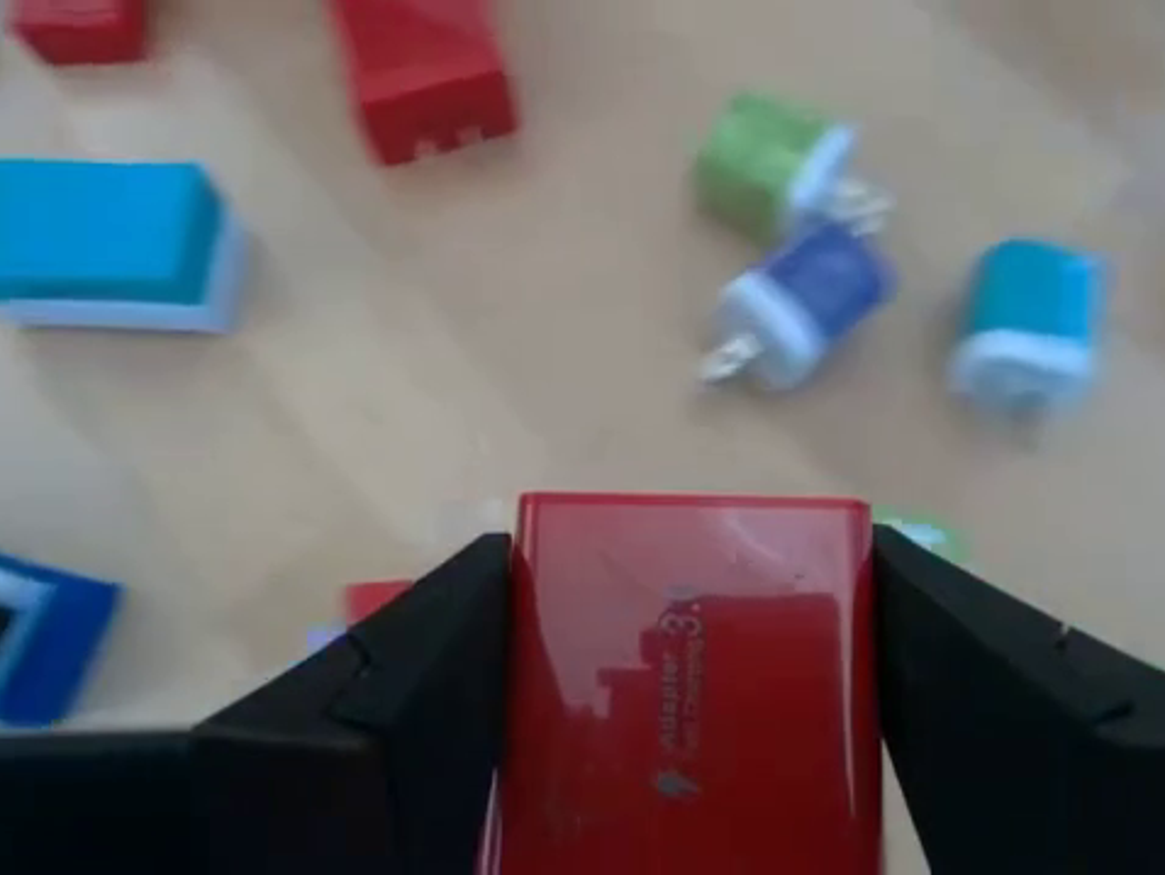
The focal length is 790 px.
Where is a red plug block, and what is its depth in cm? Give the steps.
Location: (420, 49)
Endpoints: (349, 85), (499, 50)
Size in the image = sqrt((499 - 349)**2 + (85 - 50)**2) = 154 px
True size ~ 4.2 cm
Distance from the camera = focal length * true size / size in the image = 790 * 4.2 / 154 = 21.5 cm
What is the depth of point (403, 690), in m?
0.06
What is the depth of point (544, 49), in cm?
25.2
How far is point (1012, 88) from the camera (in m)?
0.24
